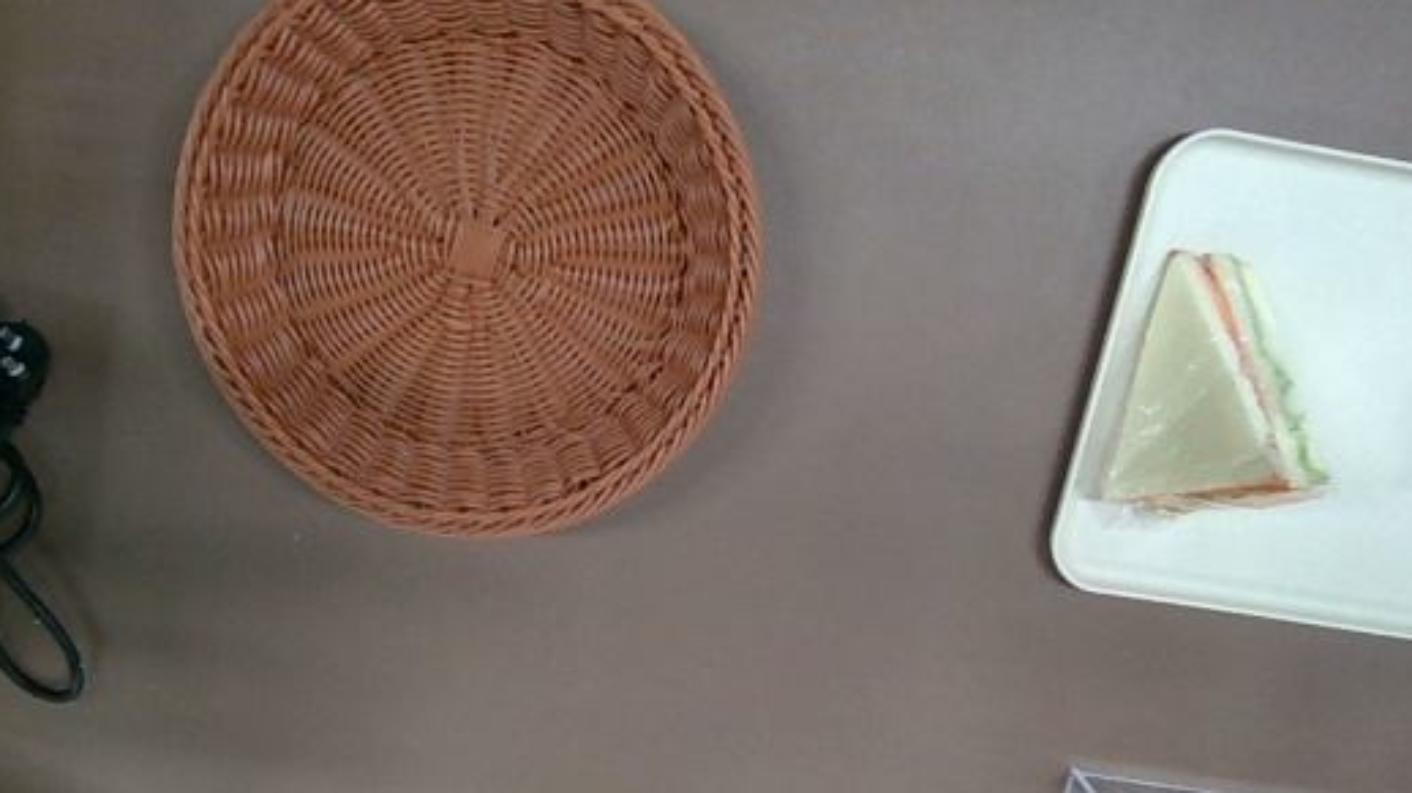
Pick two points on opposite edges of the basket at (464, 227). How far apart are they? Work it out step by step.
Real span ≈ 28.8 cm
Edge pixels: (175, 235), (759, 235)
Span in pixels = 759 - 175 = 584 px
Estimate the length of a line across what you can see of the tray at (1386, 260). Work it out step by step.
Real span ≈ 27.0 cm
Edge pixels: (1279, 616), (1348, 152)
Span in pixels = sqrt((1348 - 1279)^2 + (616 - 152)^2) = 469 px
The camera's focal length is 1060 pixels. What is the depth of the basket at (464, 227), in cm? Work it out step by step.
Depth = focal length * real span / span in pixels = 1060 * 28.8 / 584 = 52.3 cm
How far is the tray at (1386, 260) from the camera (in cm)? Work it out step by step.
Depth = focal length * real span / span in pixels = 1060 * 27.0 / 469 = 61.0 cm
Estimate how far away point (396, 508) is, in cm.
56.3
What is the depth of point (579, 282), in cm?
56.9
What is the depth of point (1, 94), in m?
0.554
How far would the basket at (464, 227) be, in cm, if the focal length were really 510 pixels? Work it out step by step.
Depth = focal length * real span / span in pixels = 510 * 28.8 / 584 = 25.2 cm
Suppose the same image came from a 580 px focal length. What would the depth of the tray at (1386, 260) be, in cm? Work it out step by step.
Depth = focal length * real span / span in pixels = 580 * 27.0 / 469 = 33.4 cm
